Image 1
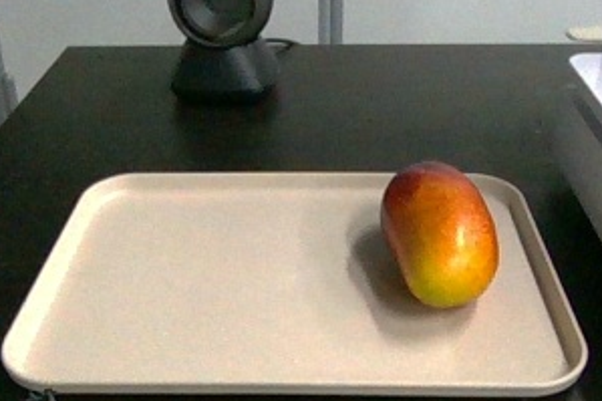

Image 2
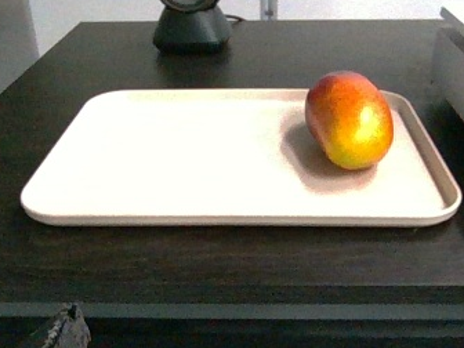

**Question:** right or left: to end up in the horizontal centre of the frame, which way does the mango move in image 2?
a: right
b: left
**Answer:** b

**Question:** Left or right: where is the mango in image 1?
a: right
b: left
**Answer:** a

